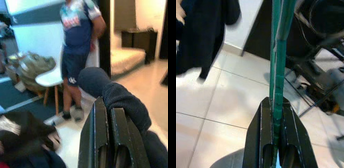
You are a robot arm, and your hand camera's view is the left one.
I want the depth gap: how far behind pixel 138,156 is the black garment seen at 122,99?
by 0.031 metres
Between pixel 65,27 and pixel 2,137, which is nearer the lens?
Pixel 2,137 is closer.
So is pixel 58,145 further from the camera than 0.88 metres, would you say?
Nope
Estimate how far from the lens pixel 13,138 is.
Pixel 13,138 sits about 0.286 metres away.
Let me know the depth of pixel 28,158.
About 0.299 metres.
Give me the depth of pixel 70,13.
It's about 1.297 metres away.
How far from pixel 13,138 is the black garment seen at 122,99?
It comes to 0.268 metres.
